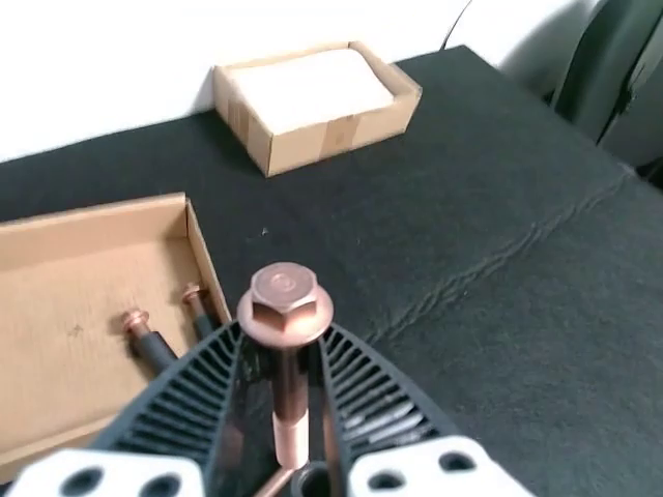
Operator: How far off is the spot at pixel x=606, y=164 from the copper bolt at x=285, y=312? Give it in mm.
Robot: Close to 592 mm.
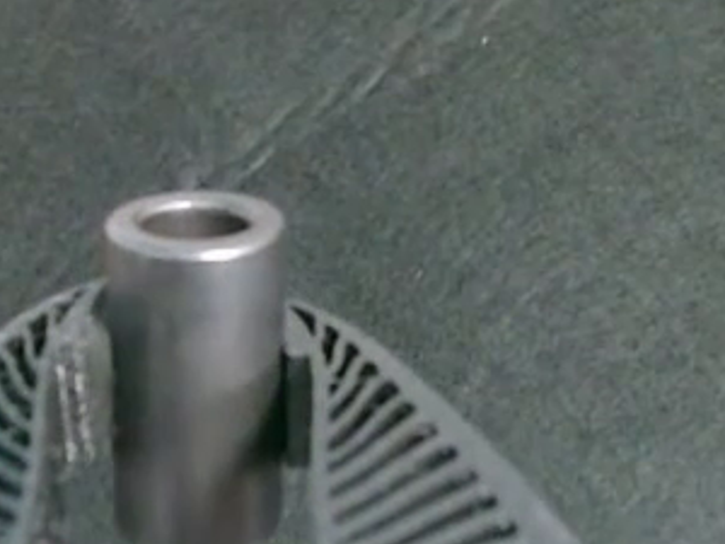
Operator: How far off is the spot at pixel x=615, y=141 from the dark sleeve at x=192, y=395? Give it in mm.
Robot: Close to 205 mm.
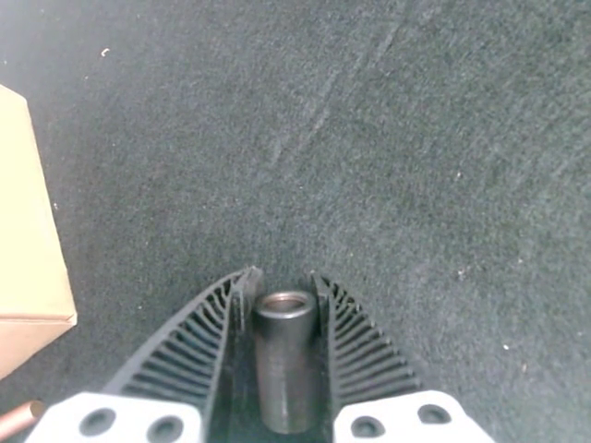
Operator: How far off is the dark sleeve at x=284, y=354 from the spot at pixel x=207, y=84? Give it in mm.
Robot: Close to 134 mm.
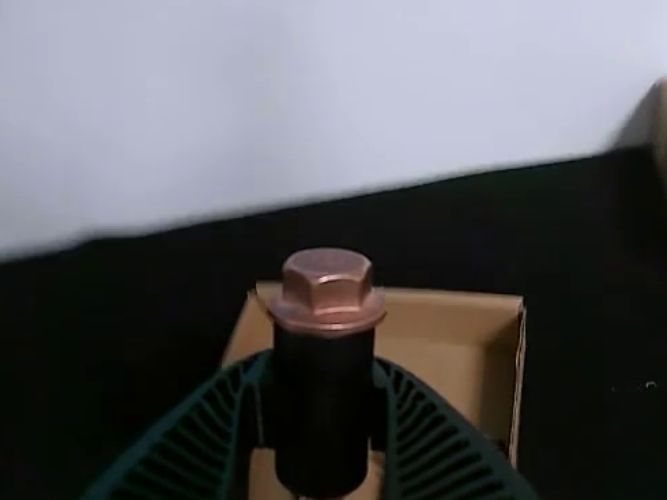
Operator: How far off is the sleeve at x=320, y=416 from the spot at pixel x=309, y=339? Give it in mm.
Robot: Close to 17 mm.
